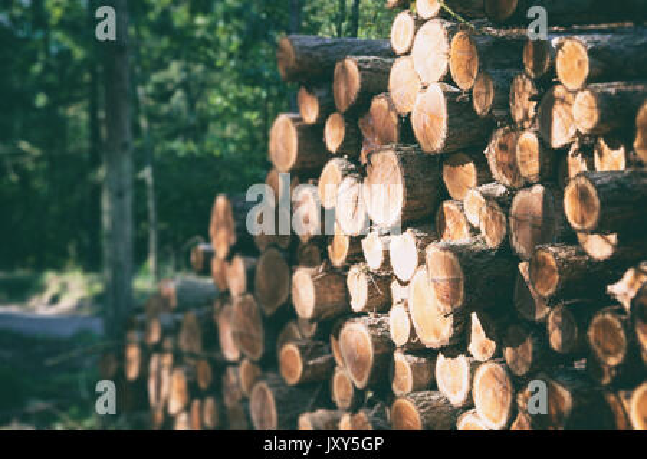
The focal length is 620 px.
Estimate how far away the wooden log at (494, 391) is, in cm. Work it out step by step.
Edge pixels: (495, 361), (491, 428)
True span ≈ 30.0 cm
Apparent span = √((495 - 491)² + (428 - 361)²) = 67 px
Depth = focal length · true span / apparent span = 620 · 30.0 / 67 = 277.6 cm
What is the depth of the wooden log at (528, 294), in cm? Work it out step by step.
Edge pixels: (517, 267), (544, 321)
True span ≈ 25.6 cm
Apparent span = √((544 - 517)² + (321 - 267)²) = 60 px
Depth = focal length · true span / apparent span = 620 · 25.6 / 60 = 264.5 cm
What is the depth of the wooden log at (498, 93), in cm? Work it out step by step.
Edge pixels: (476, 113), (519, 72)
True span ≈ 26.6 cm
Apparent span = √((519 - 476)² + (113 - 72)²) = 59 px
Depth = focal length · true span / apparent span = 620 · 26.6 / 59 = 279.5 cm
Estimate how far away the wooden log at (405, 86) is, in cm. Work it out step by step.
Edge pixels: (409, 55), (402, 116)
True span ≈ 31.7 cm
Apparent span = √((409 - 402)² + (116 - 55)²) = 61 px
Depth = focal length · true span / apparent span = 620 · 31.7 / 61 = 322.2 cm
